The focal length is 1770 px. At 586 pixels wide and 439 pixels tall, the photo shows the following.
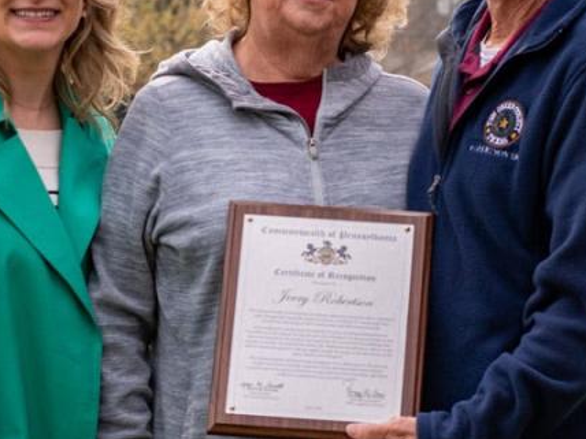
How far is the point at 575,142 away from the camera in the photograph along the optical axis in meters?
3.01

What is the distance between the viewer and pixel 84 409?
356 centimetres

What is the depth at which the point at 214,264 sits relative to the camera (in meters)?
3.41

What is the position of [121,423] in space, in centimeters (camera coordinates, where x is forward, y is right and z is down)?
(356, -34, 41)

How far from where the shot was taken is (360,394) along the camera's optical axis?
3266mm

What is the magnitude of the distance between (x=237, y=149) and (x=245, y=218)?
0.20 meters

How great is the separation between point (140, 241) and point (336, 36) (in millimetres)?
579

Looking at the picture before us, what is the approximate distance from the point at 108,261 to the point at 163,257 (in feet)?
0.44

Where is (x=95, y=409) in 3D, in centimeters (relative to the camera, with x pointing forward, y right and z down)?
(357, -40, 38)

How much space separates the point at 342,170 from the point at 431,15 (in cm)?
4718

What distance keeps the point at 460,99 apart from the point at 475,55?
4.1 inches

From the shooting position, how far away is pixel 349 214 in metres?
3.29

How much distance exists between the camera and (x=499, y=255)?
124 inches

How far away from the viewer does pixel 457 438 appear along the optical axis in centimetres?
309

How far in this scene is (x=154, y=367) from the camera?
360 centimetres

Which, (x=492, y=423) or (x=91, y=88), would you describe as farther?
(x=91, y=88)

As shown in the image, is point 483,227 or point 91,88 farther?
point 91,88

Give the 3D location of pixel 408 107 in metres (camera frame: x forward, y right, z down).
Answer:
(3.62, 0.24, -0.23)

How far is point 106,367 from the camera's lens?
11.7ft

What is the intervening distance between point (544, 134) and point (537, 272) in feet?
0.79
